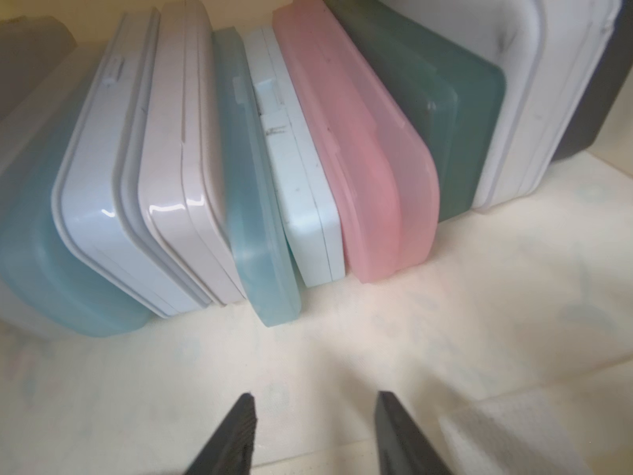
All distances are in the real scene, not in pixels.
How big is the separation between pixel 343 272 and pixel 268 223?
65 millimetres

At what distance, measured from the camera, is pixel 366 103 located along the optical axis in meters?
0.141

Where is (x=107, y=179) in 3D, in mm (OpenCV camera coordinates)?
(-87, -22, 111)

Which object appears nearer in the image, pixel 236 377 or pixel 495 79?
pixel 495 79

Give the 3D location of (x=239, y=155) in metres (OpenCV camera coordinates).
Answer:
(-0.040, -0.039, 0.138)

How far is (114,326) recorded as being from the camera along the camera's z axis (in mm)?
151

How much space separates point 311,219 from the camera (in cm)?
12.1

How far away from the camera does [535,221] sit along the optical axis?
6.90 inches

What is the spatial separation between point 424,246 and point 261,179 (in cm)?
9.3

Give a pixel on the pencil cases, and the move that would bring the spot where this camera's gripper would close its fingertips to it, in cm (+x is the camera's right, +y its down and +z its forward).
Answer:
[304, 184], offset (-0.6, -7.8, 3.6)

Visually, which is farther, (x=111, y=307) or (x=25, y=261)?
(x=111, y=307)

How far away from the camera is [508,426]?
0.120 metres

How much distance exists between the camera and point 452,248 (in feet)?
0.565

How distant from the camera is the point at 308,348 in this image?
150mm

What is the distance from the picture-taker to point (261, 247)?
0.110m

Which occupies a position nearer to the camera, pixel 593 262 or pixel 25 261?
pixel 25 261

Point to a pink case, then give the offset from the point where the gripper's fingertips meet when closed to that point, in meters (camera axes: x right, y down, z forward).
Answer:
(362, 164), offset (0.020, -0.085, 0.027)

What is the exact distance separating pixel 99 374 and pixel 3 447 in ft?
0.177

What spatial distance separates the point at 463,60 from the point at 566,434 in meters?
0.166
